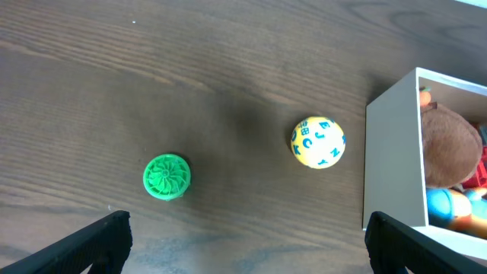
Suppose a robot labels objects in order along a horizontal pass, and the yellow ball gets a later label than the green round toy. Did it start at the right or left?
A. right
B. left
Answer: B
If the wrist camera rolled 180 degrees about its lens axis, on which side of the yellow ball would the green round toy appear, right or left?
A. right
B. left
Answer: A
